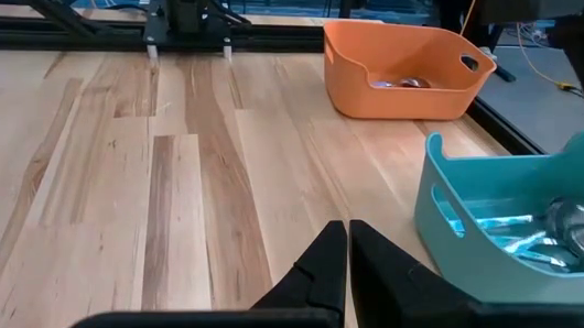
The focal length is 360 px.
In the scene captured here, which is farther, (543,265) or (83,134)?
(83,134)

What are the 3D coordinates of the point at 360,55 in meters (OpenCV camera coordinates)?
(0.101, -0.158, 0.521)

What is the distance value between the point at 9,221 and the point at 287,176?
0.225 metres

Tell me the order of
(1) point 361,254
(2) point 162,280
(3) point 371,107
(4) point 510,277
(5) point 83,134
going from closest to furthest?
(1) point 361,254, (4) point 510,277, (2) point 162,280, (5) point 83,134, (3) point 371,107

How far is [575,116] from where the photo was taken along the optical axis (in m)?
2.409

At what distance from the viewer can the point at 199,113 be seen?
1.399ft

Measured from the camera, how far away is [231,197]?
1.065 feet

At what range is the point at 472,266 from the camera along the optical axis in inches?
8.97

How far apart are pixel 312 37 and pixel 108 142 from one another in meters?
0.379

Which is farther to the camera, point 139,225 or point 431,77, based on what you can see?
point 431,77

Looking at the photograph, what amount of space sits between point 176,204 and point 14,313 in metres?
0.126

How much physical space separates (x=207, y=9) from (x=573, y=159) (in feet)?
1.712

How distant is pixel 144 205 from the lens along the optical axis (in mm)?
309

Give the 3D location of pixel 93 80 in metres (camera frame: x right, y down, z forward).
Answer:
(-0.247, -0.103, 0.461)

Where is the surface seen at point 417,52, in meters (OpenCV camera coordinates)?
(0.188, -0.168, 0.529)

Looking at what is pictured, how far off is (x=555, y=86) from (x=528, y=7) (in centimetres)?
333.2

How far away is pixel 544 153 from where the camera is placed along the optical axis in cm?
39.6

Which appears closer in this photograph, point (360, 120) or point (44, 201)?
point (44, 201)

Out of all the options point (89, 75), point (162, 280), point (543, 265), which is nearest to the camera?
point (162, 280)

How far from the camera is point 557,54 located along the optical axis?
339.5 centimetres

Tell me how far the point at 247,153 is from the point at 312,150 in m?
0.070

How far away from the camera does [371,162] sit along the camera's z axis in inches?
15.06

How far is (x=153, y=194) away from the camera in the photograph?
31.9 cm
